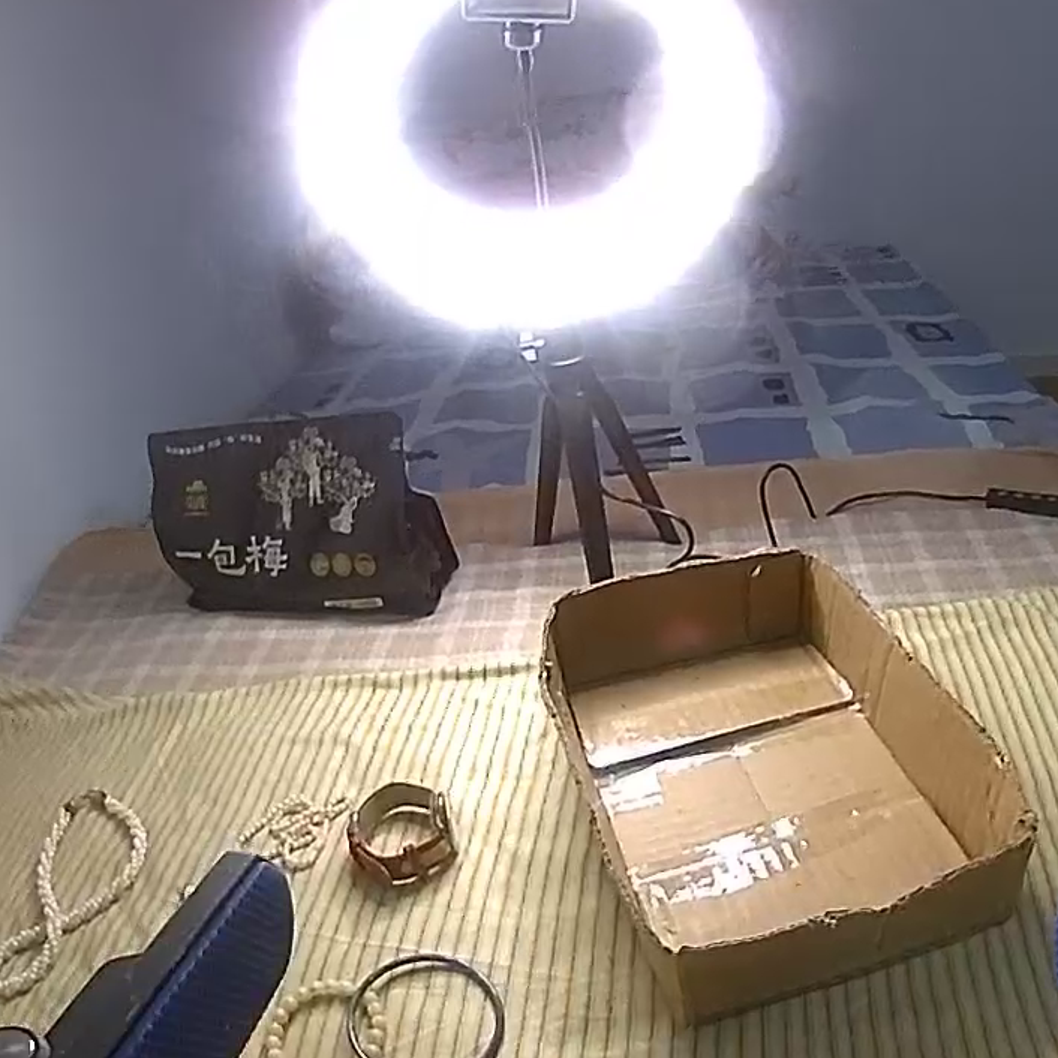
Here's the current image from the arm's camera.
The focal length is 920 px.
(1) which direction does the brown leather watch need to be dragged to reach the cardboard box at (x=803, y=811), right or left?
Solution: right
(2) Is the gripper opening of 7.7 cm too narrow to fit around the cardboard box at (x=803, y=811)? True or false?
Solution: true
